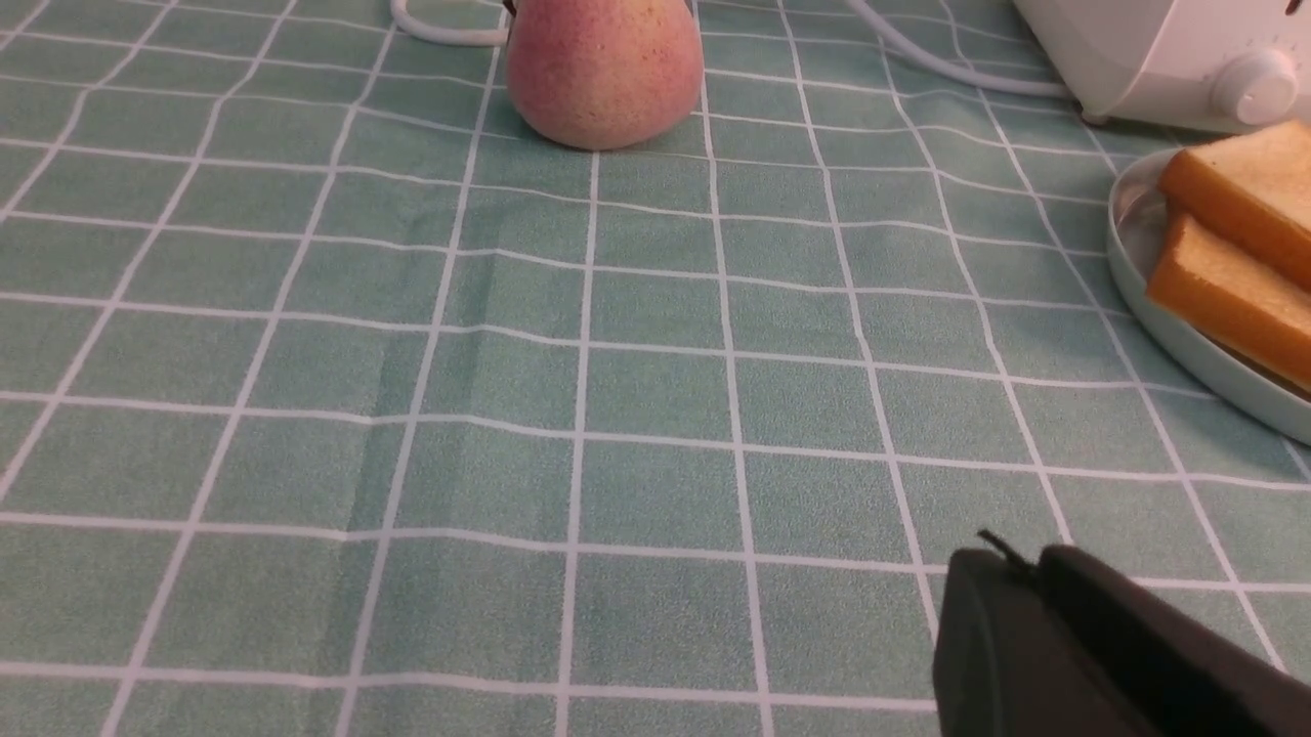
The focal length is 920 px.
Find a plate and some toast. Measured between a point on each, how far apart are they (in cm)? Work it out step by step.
Plate: at (1231, 377), depth ≈ 30.7 cm
Toast: at (1222, 290), depth ≈ 30.6 cm
Gap across the image ≈ 2.9 cm
Depth gap = 30.7 - 30.6 = 0.1 cm
Distance = √(gap across the image² + depth gap²) = √(2.9² + 0.1²) = 2.9 cm
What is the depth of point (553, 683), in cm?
20.6
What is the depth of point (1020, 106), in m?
0.456
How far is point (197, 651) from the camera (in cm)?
19.5
